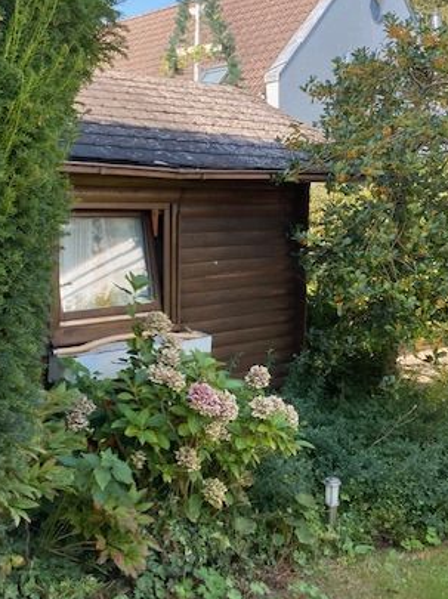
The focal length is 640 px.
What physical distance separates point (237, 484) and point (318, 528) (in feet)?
2.31

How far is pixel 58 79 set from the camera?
2460 millimetres

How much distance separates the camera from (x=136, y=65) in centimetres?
1636

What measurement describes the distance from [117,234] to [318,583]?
317 centimetres

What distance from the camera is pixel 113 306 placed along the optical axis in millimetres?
5539

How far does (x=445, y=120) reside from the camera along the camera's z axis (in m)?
5.57

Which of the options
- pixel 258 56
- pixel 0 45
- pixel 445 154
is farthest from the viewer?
pixel 258 56

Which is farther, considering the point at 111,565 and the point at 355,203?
the point at 355,203

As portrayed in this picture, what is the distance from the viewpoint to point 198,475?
3803 millimetres

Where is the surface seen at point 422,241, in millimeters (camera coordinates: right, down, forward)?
(1663, -493, 5512)

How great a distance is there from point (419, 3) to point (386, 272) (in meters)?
23.6

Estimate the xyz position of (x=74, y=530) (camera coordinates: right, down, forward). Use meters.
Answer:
(-0.81, 1.24, 3.50)

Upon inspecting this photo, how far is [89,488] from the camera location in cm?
336

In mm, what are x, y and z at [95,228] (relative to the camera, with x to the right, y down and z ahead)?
(-1112, -614, 5453)

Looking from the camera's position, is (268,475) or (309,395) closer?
(268,475)

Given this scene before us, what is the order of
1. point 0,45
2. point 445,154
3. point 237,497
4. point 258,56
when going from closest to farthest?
1. point 0,45
2. point 237,497
3. point 445,154
4. point 258,56

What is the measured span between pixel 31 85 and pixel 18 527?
2.43 m

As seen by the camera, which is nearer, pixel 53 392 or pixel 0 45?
pixel 0 45

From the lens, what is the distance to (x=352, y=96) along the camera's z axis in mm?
6272

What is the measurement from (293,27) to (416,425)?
11.4 meters

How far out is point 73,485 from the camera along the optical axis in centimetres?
335

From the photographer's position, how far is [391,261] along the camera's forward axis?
5660 millimetres

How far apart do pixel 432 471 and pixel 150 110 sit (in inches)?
176
